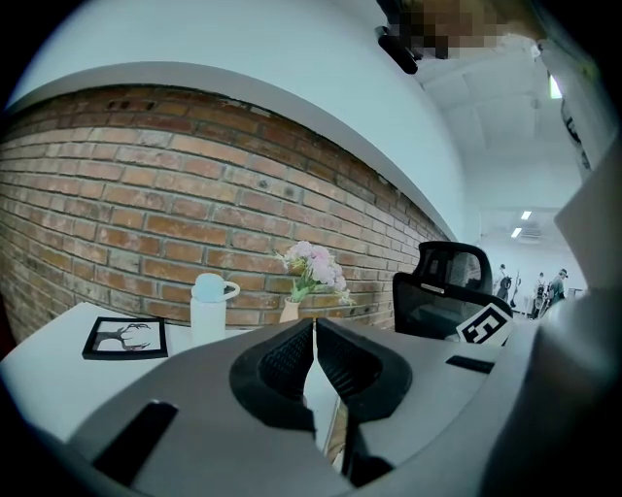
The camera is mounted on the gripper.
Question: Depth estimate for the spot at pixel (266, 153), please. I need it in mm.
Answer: 391 millimeters

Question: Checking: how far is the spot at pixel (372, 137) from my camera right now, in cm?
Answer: 40.2 centimeters

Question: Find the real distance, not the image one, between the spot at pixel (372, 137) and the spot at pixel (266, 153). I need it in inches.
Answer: 13.8 inches

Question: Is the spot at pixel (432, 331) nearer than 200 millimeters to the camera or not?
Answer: No

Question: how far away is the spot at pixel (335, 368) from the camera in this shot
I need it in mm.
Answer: 73 millimeters

